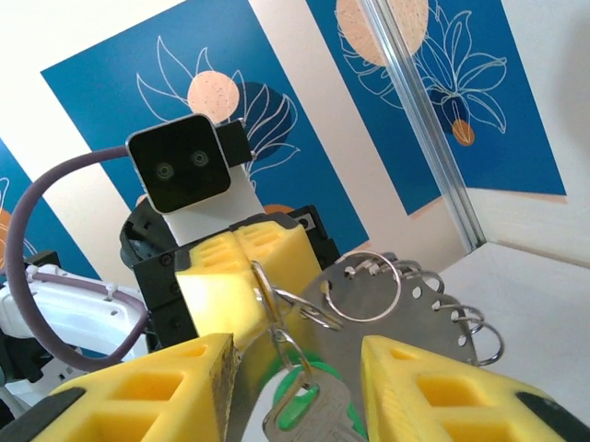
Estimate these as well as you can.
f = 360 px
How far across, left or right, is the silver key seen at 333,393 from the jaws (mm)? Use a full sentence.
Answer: For the fingers to line up with the silver key seen at 333,393, the hand should shift 10 millimetres to the right.
